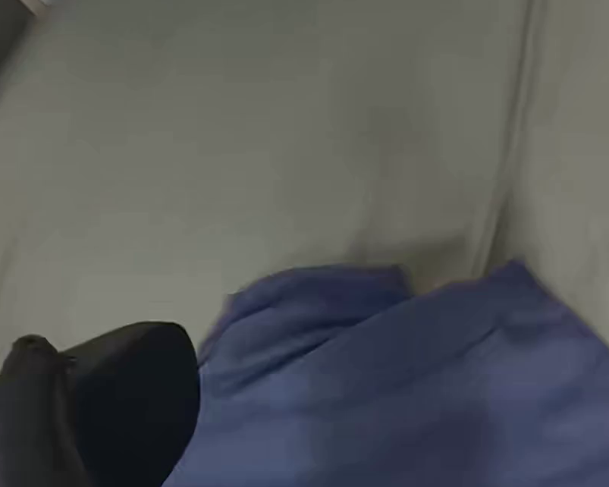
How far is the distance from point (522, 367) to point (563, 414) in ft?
0.101

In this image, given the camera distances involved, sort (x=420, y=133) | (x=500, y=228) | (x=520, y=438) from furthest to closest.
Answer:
1. (x=420, y=133)
2. (x=500, y=228)
3. (x=520, y=438)

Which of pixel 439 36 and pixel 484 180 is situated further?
pixel 439 36

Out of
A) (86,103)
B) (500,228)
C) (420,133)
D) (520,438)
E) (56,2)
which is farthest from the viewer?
(56,2)

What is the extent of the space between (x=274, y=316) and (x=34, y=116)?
19.23 inches

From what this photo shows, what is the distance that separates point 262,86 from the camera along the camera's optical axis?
32.2 cm

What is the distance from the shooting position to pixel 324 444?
0.221 meters

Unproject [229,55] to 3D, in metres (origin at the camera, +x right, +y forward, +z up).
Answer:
(-0.072, 0.356, 0.160)

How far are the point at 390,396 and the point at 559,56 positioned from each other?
0.227m

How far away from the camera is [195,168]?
0.325m

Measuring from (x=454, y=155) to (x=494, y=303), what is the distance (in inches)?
3.55

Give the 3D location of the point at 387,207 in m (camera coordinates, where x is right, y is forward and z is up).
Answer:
(0.047, 0.244, 0.020)

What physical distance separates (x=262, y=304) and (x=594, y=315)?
179mm

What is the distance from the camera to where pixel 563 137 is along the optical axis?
0.205 m

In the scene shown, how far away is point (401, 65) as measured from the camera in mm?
270

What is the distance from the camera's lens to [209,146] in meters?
0.326

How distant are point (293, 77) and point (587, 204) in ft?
0.741

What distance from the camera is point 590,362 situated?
169 mm

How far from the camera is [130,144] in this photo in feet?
1.235

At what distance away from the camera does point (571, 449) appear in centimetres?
16.3

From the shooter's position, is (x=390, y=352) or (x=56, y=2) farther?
(x=56, y=2)

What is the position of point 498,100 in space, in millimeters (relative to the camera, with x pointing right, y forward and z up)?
(116, 230, 84)

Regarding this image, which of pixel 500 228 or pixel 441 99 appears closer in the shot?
pixel 500 228
